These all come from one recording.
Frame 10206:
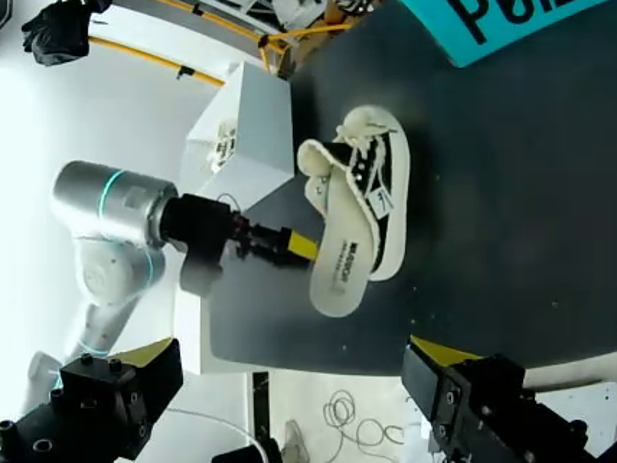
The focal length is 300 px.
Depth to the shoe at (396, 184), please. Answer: Roughly 38.5 cm.
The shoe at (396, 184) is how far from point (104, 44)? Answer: Estimated: 159.1 cm.
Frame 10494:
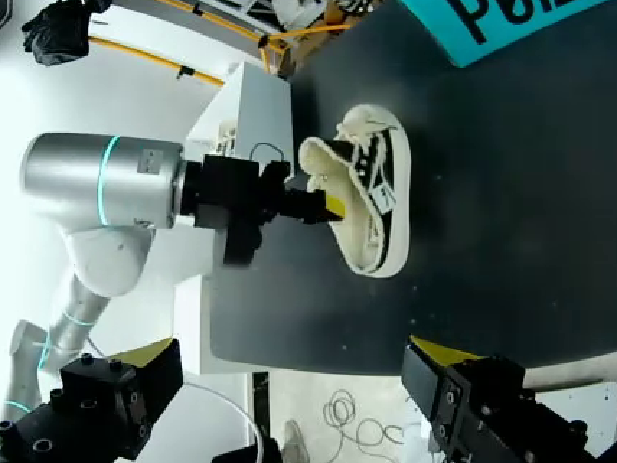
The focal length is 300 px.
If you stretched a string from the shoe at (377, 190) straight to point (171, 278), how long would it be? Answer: About 150.5 cm.
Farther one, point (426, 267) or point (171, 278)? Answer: The more distant is point (171, 278).
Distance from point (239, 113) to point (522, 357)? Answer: That's roughly 61.1 cm.
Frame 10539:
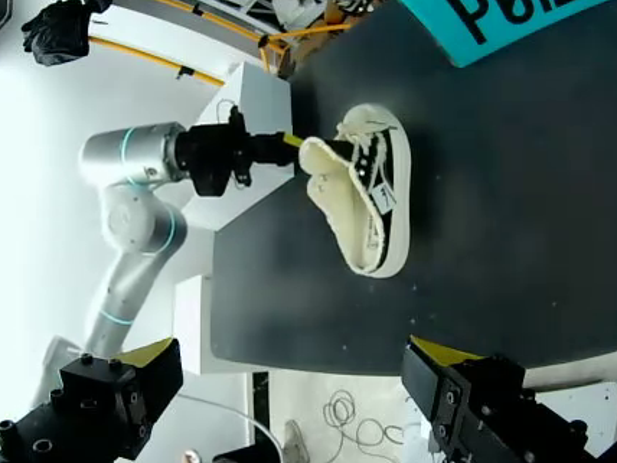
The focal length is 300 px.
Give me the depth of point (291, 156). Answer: Somewhere near 41.8 cm.
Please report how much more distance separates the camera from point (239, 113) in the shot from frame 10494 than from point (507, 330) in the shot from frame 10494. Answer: By about 31.1 cm.
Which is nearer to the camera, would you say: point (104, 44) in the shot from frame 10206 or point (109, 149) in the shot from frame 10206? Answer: That's point (104, 44) in the shot from frame 10206.
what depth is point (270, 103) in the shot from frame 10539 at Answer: 64.5 cm or so.
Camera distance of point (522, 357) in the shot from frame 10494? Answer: 23.8 cm from the camera.
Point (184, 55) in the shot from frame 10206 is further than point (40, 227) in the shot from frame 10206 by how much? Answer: Point (184, 55) in the shot from frame 10206 is 72.1 cm farther back.
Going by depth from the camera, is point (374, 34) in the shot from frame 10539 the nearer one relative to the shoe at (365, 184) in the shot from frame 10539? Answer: Nope.
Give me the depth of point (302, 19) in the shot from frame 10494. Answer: The depth is 209.5 cm.
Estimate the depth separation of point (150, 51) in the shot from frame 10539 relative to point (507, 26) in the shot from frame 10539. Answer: Depth difference is 142.8 cm.
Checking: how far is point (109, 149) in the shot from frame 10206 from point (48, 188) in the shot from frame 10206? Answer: They're about 43.3 cm apart.
